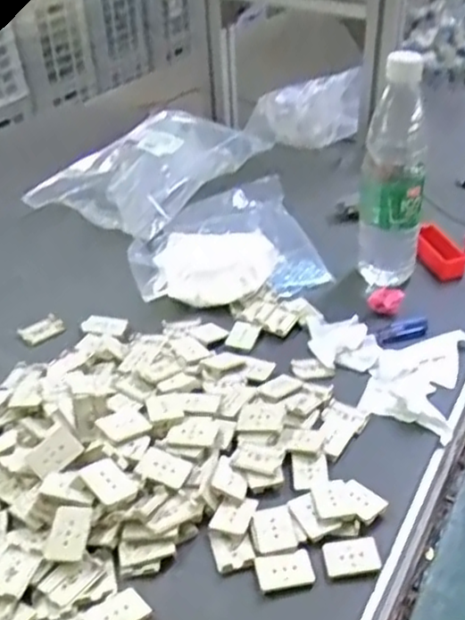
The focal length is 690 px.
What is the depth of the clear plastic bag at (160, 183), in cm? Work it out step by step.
Endpoints: (23, 200), (269, 145)
Actual span ≈ 31.5 cm
Apparent span = √((269 - 23)² + (200 - 145)²) = 252 px
Depth = focal length · actual span / apparent span = 690 · 31.5 / 252 = 86.2 cm
